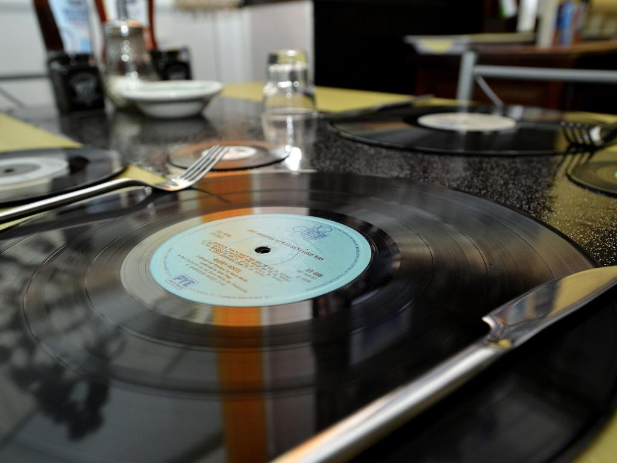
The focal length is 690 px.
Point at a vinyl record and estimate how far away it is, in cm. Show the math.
Pixel: (460, 130)
Edges: (331, 125), (562, 134)
Size in pixels = sqrt((562 - 331)^2 + (134 - 125)^2) = 231 px
True size ≈ 27.7 cm
Depth = focal length * true size / size in pixels = 690 * 27.7 / 231 = 82.7 cm
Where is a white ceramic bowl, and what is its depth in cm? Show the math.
Pixel: (172, 97)
Edges: (123, 97), (220, 91)
Size in pixels = sqrt((220 - 123)^2 + (97 - 91)^2) = 97 px
True size ≈ 13.9 cm
Depth = focal length * true size / size in pixels = 690 * 13.9 / 97 = 98.9 cm
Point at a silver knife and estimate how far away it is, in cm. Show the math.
Pixel: (375, 108)
Edges: (319, 117), (434, 96)
Size in pixels = sqrt((434 - 319)^2 + (117 - 96)^2) = 117 px
True size ≈ 16.0 cm
Depth = focal length * true size / size in pixels = 690 * 16.0 / 117 = 94.4 cm
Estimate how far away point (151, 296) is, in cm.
49.6
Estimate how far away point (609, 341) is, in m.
0.458
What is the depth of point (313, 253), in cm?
53.1
